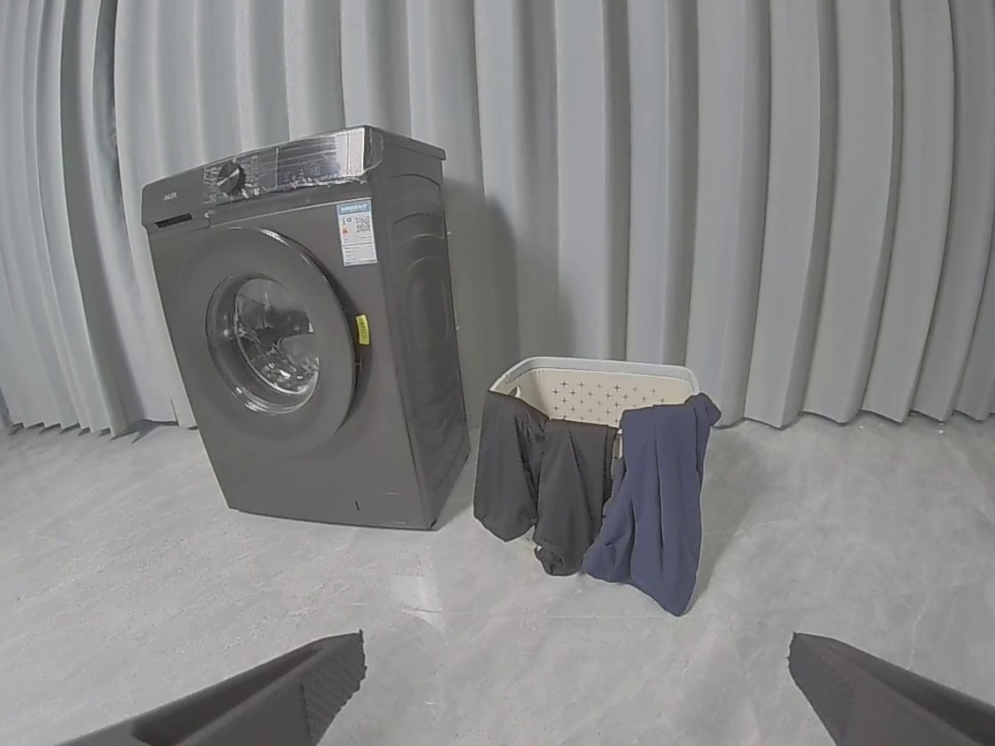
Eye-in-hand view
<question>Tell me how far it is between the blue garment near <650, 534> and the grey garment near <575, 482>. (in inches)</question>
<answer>6.1 in</answer>
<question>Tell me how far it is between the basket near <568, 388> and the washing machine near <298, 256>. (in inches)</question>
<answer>23.9 in</answer>
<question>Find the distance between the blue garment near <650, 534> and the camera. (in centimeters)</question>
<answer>72.8 cm</answer>
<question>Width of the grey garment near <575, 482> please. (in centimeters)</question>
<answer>12.0 cm</answer>
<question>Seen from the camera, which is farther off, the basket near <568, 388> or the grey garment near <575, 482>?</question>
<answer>The basket</answer>
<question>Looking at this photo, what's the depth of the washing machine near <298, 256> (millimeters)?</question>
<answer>706 mm</answer>
